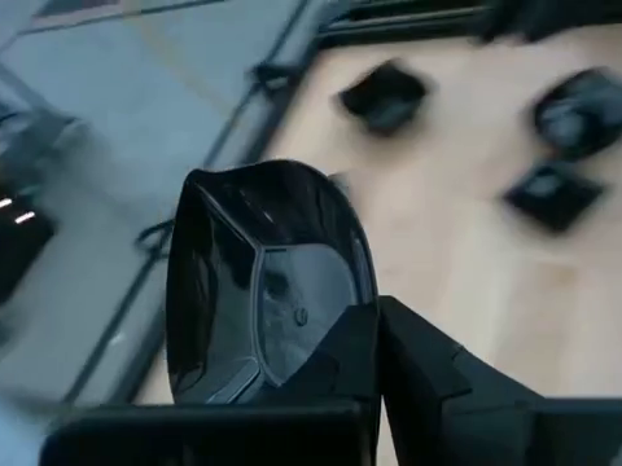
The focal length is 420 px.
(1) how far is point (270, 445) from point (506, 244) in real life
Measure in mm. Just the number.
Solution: 346
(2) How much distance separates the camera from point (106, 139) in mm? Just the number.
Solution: 2537
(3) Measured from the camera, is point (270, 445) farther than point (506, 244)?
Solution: No
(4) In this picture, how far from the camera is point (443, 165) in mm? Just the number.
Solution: 407
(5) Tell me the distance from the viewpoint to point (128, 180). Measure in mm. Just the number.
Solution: 2206
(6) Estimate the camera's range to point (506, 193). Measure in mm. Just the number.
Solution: 360
